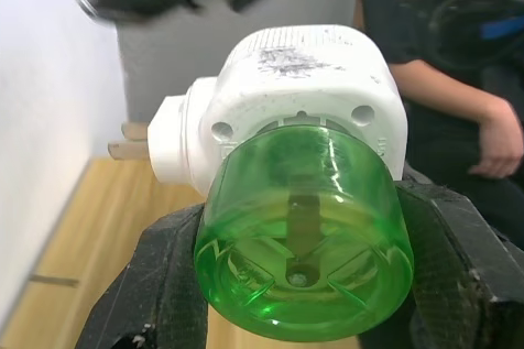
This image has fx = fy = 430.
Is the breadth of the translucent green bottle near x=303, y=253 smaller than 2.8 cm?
no

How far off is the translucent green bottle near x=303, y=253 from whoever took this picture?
0.084 m

